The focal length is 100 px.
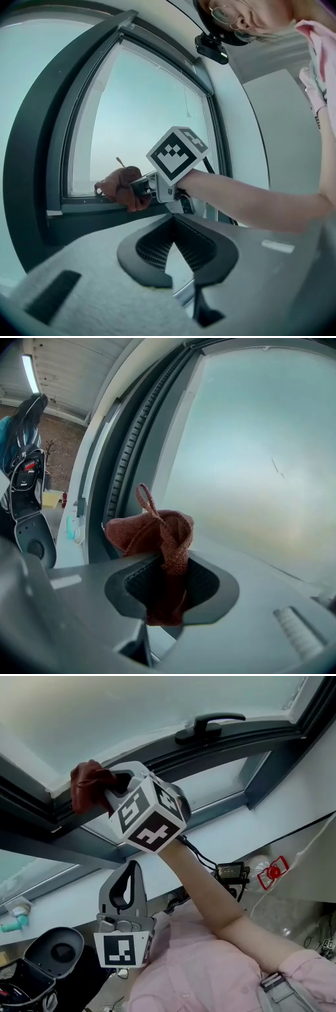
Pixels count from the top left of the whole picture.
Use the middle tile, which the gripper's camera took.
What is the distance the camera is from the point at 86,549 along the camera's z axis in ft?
0.72

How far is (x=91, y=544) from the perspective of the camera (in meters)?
0.21

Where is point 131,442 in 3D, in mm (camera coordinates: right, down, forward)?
(-77, -130, 177)

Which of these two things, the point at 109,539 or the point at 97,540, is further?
the point at 97,540

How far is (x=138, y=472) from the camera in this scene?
199 millimetres

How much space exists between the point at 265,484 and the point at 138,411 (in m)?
0.28

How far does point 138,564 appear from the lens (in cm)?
7.0

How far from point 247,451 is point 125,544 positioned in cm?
20.5

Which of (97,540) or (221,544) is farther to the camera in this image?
(97,540)

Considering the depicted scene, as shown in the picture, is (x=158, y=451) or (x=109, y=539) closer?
(x=109, y=539)

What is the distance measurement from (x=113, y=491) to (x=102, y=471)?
0.05 m

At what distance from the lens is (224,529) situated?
12.6 centimetres

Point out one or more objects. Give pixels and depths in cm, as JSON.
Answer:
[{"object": "cloth", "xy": [155, 528], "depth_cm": 10.1}]

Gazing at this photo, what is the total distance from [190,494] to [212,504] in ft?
0.14

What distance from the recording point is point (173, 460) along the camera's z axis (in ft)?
0.66

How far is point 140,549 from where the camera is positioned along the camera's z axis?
0.10 meters

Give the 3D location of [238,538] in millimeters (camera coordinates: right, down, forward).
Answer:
(92, 44, 112)

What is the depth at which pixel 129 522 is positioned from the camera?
0.11 meters
